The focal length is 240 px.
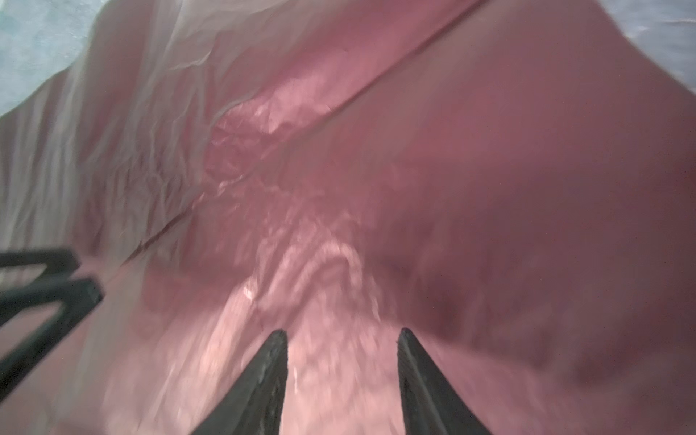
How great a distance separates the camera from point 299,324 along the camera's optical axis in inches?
6.09

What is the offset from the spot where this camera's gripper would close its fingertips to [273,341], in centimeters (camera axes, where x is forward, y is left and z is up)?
(-1.0, 2.3, 0.7)

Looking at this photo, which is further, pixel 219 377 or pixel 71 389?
pixel 71 389

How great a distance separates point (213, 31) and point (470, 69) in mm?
226

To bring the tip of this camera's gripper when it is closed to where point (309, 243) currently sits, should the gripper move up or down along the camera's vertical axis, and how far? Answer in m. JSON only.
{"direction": "up", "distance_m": 0.029}

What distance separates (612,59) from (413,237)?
0.14 meters

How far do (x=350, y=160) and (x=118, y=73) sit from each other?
0.28m

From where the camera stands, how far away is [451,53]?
0.15 m

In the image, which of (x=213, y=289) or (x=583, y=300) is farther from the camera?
(x=213, y=289)

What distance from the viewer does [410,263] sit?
14.1 cm

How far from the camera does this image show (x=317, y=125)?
6.93 inches

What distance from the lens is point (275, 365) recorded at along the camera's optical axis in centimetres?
8.1

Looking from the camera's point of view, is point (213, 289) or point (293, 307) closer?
point (293, 307)

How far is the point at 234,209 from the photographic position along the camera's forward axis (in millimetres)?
185

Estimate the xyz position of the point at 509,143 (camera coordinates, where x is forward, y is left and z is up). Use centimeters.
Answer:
(13.6, -9.3, 3.4)

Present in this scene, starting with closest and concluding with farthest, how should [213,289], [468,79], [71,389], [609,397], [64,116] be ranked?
[609,397]
[468,79]
[213,289]
[71,389]
[64,116]

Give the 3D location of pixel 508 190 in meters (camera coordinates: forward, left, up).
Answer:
(0.132, -0.090, 0.009)

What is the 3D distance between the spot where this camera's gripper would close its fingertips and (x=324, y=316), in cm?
5.9

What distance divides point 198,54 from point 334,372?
0.27 m

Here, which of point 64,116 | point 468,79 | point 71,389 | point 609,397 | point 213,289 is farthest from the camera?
point 64,116

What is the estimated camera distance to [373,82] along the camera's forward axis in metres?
0.17

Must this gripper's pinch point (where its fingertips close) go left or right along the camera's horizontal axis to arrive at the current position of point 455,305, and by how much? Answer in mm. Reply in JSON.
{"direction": "right", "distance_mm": 62}

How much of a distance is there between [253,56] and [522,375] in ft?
0.89

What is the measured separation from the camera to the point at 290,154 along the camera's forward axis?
0.586ft

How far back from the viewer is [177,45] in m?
0.24

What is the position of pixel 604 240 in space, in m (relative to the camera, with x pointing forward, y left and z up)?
(0.119, -0.129, -0.015)
